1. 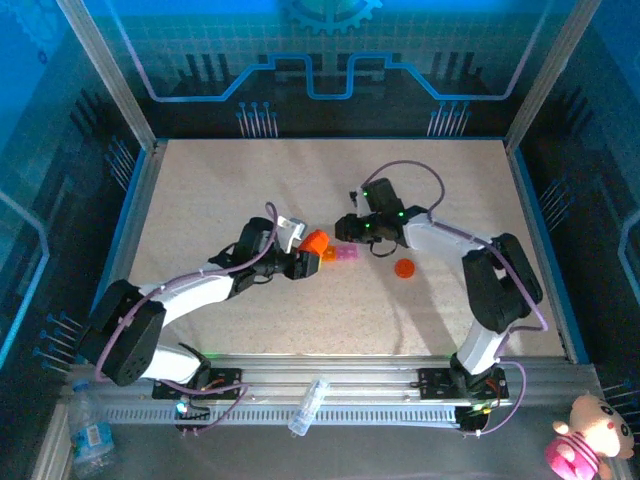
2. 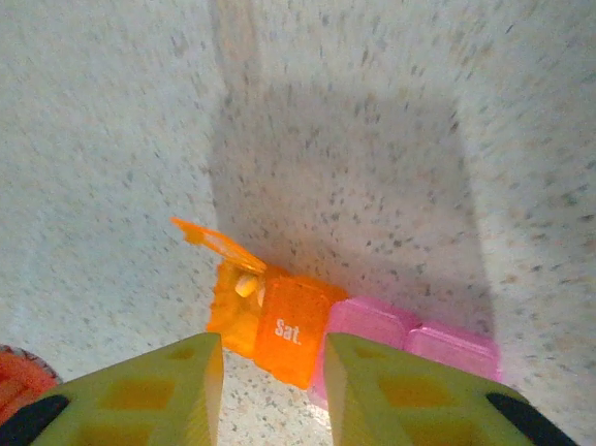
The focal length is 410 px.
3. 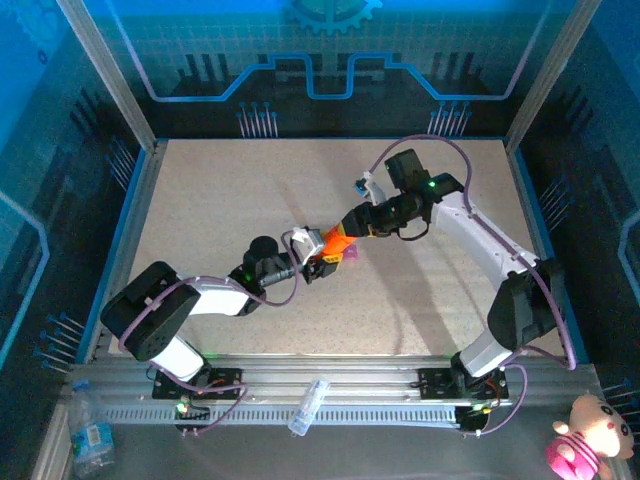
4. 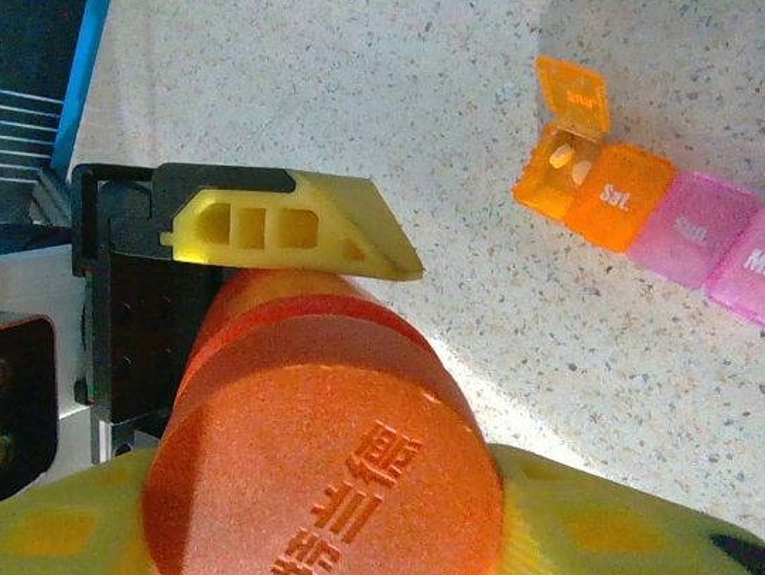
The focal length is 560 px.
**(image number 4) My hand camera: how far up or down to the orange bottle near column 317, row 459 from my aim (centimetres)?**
1.8 centimeters up

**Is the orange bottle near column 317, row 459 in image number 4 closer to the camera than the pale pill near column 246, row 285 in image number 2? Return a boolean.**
true

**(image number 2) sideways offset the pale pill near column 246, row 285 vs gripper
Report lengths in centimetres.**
1.1 centimeters to the left

